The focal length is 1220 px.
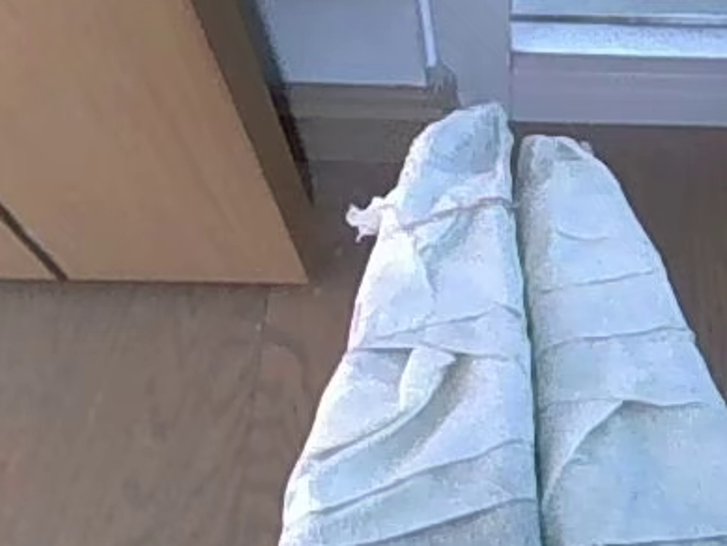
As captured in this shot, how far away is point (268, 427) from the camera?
0.754 metres

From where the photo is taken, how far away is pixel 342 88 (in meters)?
0.757

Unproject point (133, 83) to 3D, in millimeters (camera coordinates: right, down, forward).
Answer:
(-101, -84, 533)

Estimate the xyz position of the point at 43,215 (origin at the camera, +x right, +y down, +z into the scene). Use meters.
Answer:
(-0.179, -0.033, 0.681)

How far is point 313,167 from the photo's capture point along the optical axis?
2.692ft

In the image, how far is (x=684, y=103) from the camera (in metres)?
0.787

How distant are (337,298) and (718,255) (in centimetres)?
24.4

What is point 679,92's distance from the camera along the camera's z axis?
0.777 meters

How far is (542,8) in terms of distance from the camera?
2.511ft

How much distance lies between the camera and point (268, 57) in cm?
72.4

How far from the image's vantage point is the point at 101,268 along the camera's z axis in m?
0.755

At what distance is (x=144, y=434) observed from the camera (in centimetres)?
76.1

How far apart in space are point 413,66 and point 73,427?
308 mm

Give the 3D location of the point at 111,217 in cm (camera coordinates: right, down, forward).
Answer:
(-14.0, -3.2, 67.8)
